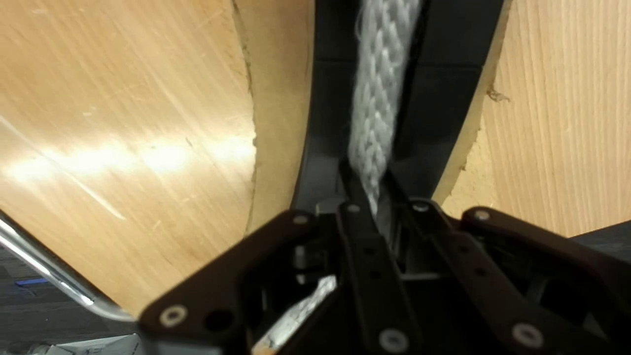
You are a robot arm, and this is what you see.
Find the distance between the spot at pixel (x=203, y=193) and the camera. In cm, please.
Around 25.5 cm.
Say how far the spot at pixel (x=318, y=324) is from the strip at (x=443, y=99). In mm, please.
I'd say 100 mm.
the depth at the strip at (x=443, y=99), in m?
It's 0.140 m away.
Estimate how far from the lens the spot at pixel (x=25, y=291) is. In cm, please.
171.1 cm, roughly.
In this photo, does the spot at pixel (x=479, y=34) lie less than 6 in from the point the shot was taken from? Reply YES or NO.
YES.
